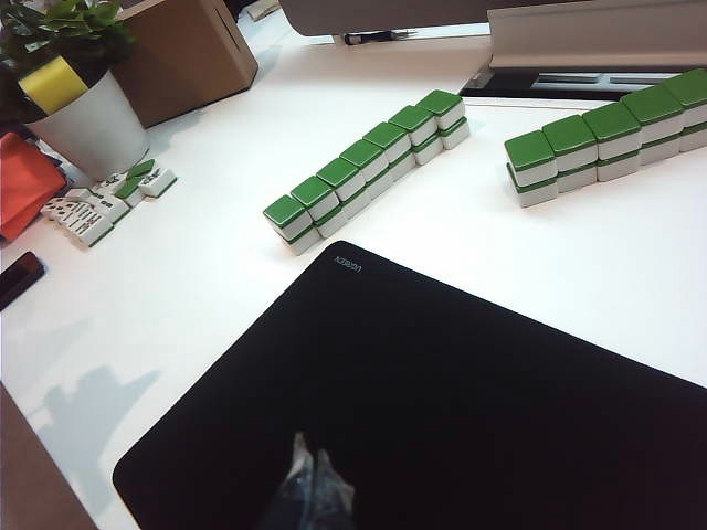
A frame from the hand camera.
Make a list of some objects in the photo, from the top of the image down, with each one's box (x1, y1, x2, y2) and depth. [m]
brown cardboard box: [113, 0, 257, 127]; 0.851 m
green potted plant: [0, 0, 148, 180]; 0.781 m
yellow sponge: [19, 56, 88, 115]; 0.728 m
white plant pot: [25, 72, 149, 181]; 0.781 m
red cloth: [0, 132, 65, 241]; 0.821 m
black mouse pad: [114, 242, 707, 530]; 0.344 m
black smartphone: [0, 252, 44, 310]; 0.700 m

